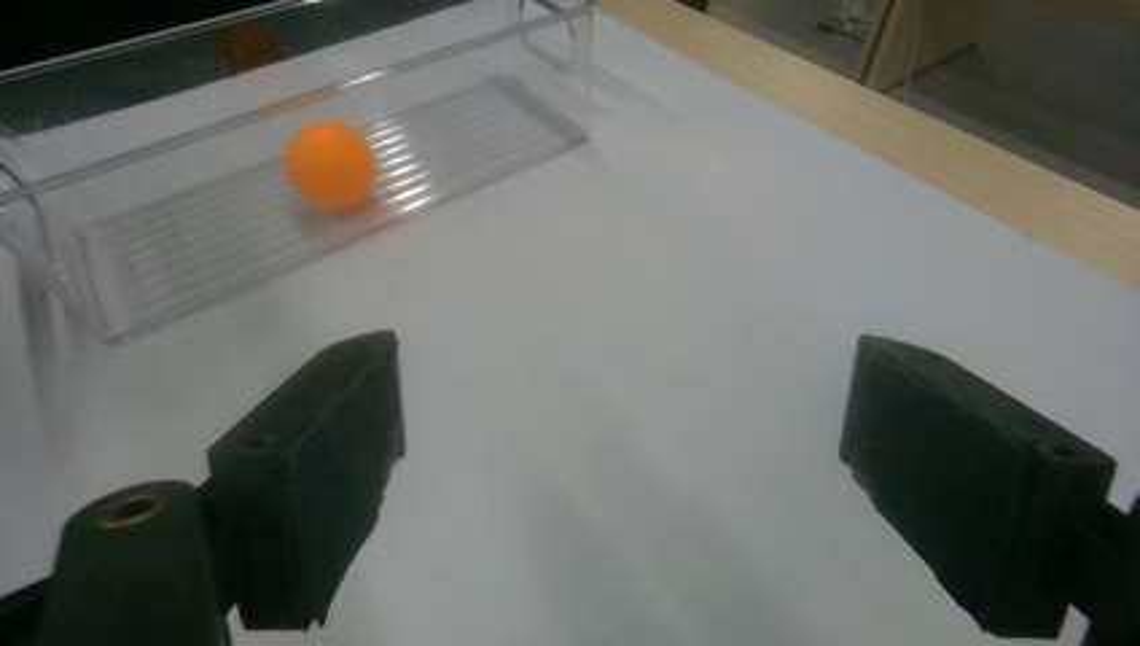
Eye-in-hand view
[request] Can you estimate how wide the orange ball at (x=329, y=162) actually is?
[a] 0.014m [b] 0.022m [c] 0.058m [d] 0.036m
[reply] d
